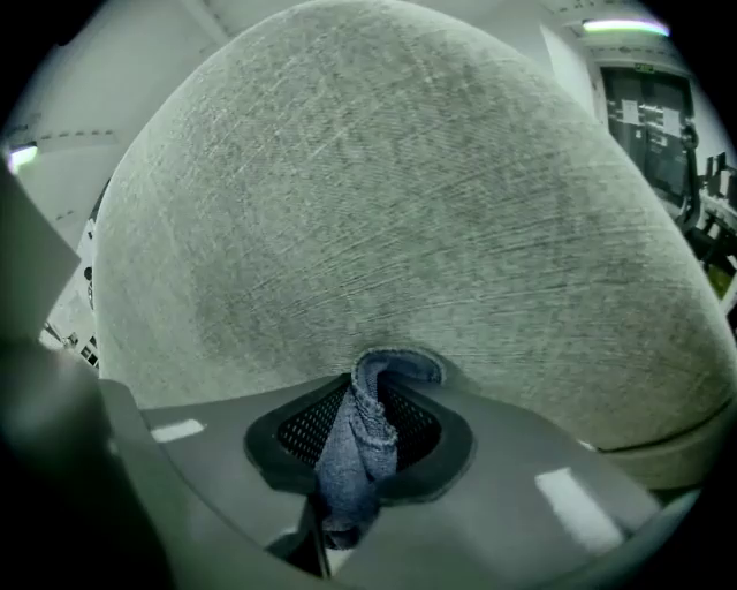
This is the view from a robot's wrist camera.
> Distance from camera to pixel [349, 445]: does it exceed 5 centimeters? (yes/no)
yes
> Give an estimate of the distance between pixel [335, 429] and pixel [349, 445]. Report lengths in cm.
about 1.3 centimeters
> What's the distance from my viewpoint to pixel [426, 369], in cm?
about 9.1 centimeters
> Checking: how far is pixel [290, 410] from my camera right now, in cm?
about 6.4 centimeters
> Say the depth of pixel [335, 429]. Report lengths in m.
about 0.087 meters
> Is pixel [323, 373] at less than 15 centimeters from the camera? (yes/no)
yes
